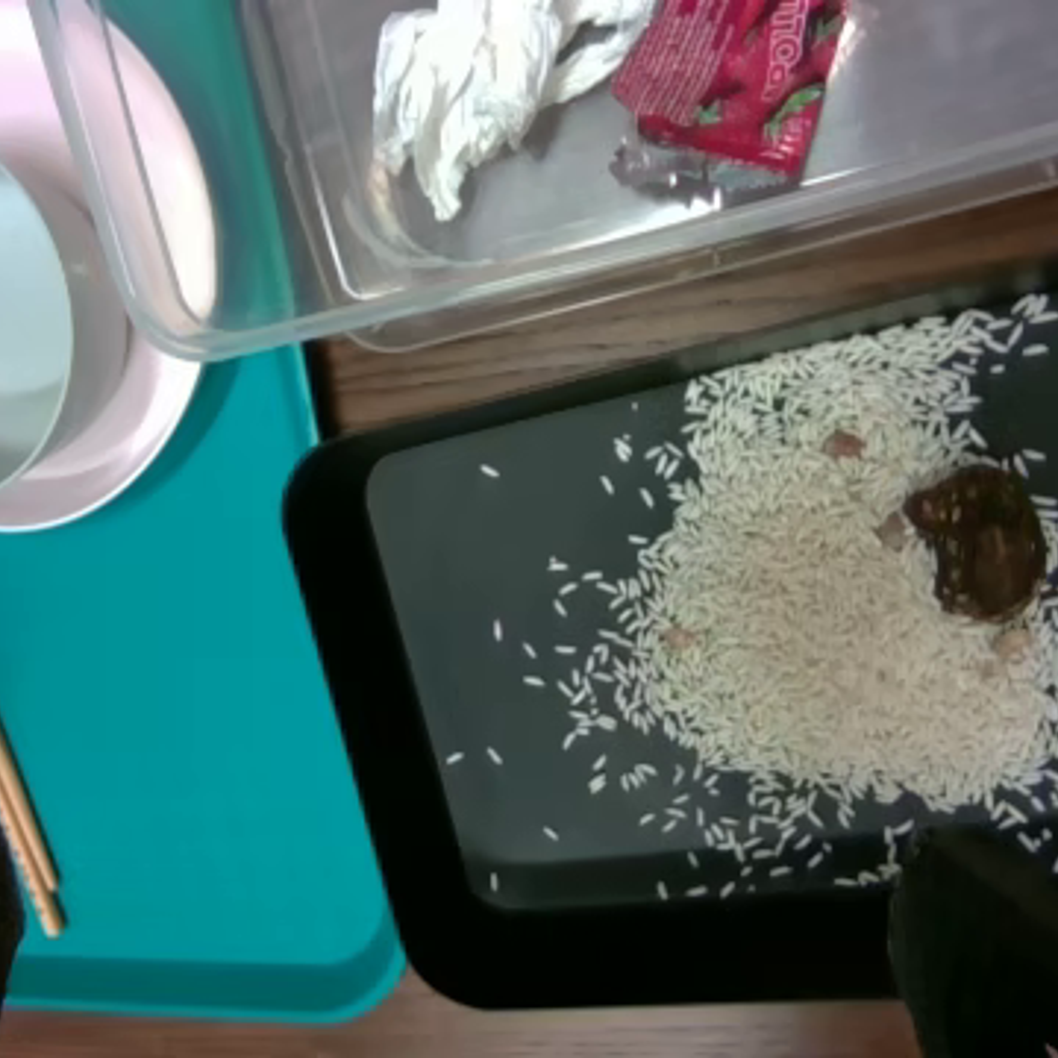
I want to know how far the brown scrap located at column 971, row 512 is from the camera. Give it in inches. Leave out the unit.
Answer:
9.8
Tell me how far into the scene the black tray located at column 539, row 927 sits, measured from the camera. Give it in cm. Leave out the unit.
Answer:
32.9
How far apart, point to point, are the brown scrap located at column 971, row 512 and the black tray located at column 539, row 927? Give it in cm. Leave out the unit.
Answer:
19.4
